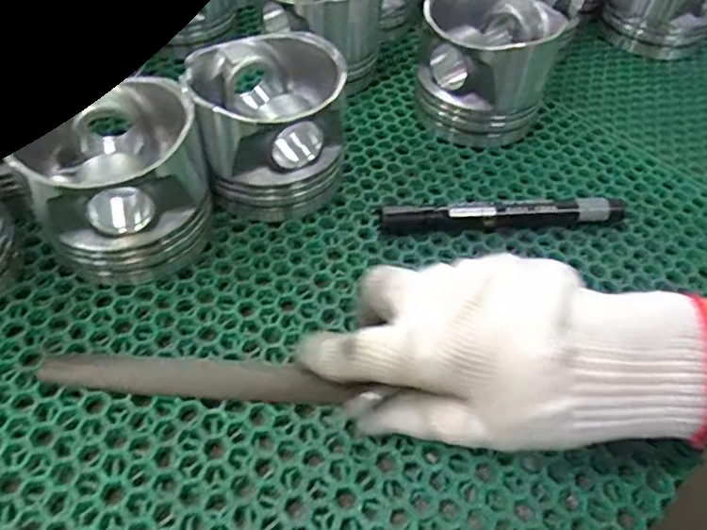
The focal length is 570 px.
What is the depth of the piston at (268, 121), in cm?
33.5
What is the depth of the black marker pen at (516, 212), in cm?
33.6
